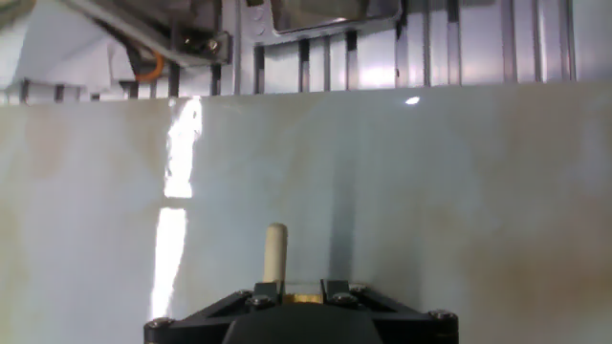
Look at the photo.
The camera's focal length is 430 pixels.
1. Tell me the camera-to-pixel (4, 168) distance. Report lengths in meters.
0.399
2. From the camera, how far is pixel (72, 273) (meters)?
0.374
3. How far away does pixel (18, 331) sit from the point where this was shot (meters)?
0.378
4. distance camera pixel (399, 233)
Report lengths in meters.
0.323
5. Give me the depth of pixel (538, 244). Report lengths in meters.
0.304
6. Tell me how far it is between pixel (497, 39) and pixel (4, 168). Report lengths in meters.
0.439
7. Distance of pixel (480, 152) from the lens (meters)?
0.317
